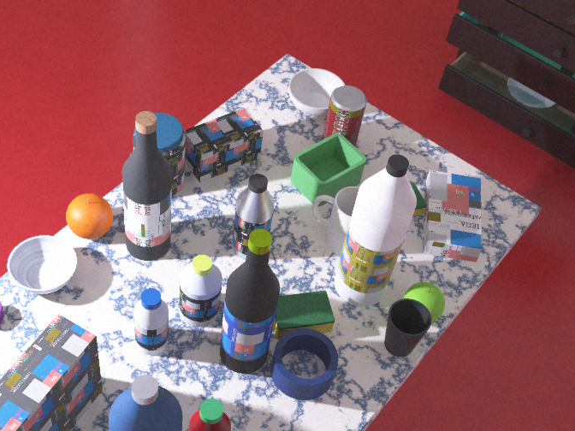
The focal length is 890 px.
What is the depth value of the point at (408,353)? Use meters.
I'd estimate 1.4 metres.
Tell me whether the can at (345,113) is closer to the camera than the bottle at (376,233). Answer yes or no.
no
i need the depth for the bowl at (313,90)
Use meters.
Roughly 1.8 metres.
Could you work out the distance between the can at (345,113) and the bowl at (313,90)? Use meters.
~0.2 metres
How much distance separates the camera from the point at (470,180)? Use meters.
Roughly 1.6 metres.
